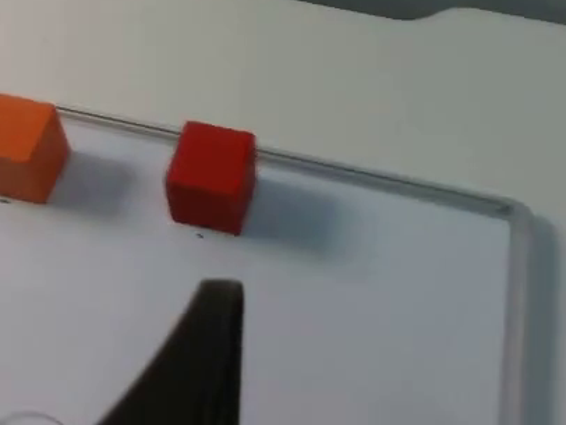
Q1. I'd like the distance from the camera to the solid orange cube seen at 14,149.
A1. About 55.4cm

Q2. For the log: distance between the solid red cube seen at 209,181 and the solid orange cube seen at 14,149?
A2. About 13.1cm

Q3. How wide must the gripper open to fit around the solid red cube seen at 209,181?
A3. About 5.7cm

